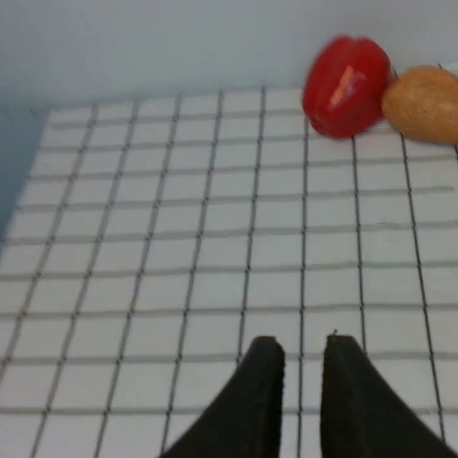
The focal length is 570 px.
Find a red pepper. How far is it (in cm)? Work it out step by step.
Position in the image: (349, 78)
Edges: (333, 137), (360, 37)
Apparent size = √((360 − 333)² + (137 − 37)²) = 104 px
Actual size ≈ 9.4 cm
Distance = focal length × actual size ÷ apparent size = 570 × 9.4 ÷ 104 = 51.5 cm
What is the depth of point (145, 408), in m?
0.411
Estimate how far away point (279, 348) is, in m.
0.107
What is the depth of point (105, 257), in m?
0.506
